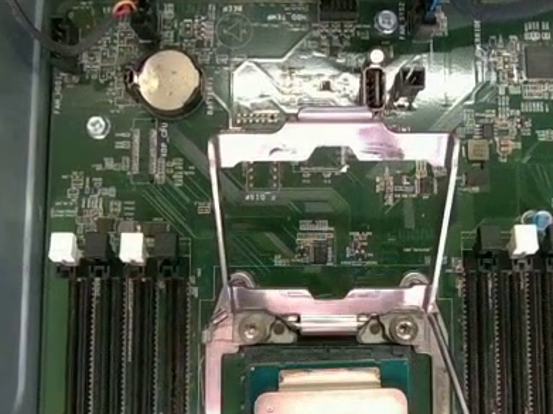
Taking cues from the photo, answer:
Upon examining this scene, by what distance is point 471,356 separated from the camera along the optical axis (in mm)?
171

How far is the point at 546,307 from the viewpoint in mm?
169

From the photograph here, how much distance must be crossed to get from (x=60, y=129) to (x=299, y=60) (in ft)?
0.27

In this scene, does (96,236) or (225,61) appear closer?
(96,236)

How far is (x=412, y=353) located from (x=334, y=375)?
29 mm

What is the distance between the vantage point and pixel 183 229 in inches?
7.14

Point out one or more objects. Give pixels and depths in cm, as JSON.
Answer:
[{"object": "cpu cover", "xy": [331, 143], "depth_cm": 13.6}, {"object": "circuit board", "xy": [317, 231], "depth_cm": 18.0}]

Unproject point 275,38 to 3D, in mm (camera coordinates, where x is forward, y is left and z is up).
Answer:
(187, 0, 56)

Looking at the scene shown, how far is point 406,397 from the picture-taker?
15.6 centimetres

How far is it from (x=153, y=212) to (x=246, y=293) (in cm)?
4.0

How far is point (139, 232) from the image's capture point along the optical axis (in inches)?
7.16

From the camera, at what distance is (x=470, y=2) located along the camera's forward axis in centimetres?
16.6

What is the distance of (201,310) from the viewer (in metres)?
0.18

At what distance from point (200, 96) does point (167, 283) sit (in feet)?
0.20

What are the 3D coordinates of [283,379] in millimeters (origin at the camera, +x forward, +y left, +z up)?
(156, -2, -48)

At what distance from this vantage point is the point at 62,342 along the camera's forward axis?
0.18m

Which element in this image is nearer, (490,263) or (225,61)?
(490,263)
